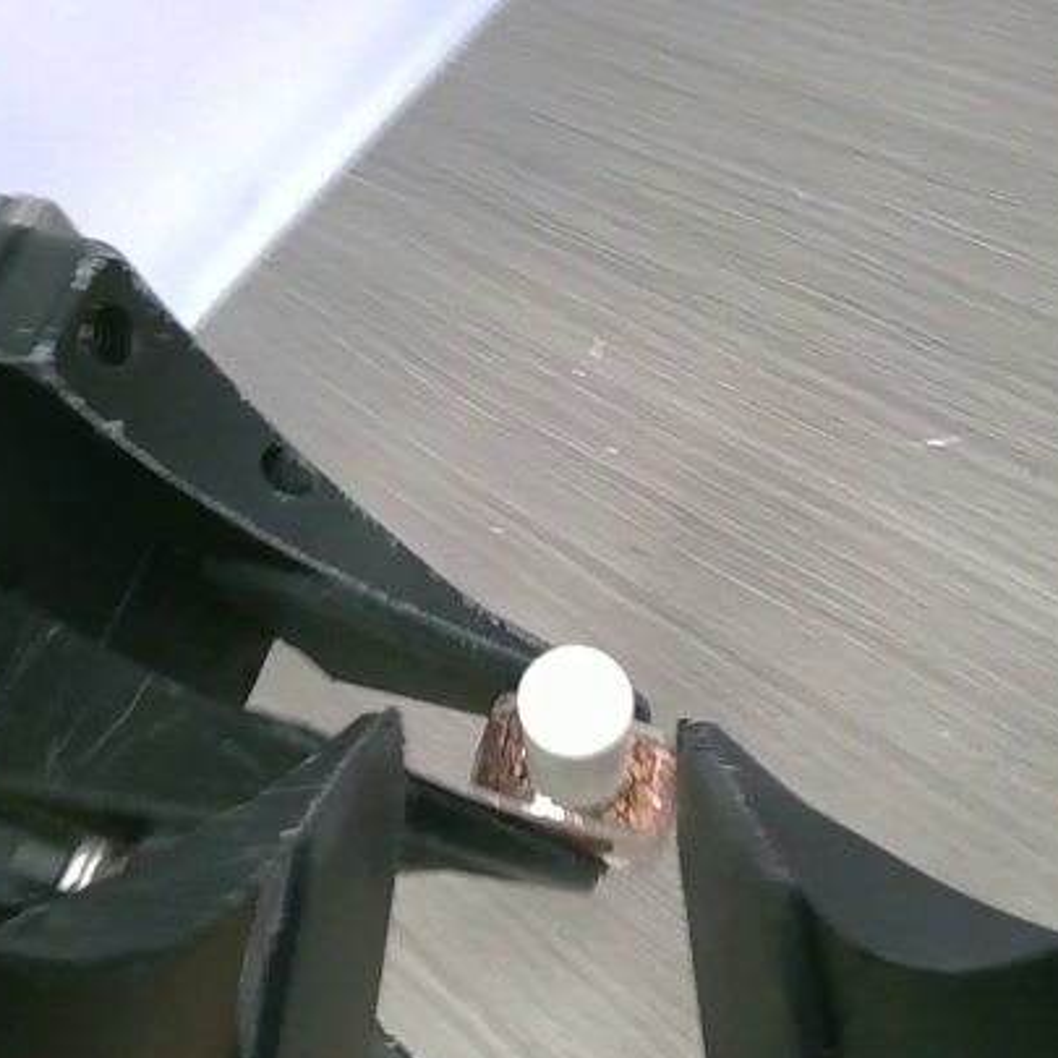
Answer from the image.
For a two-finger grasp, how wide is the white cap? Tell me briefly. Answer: Probably around 14 mm.
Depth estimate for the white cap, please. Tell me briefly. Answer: Depth: 138 mm.
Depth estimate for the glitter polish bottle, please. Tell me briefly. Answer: It's 138 mm away.
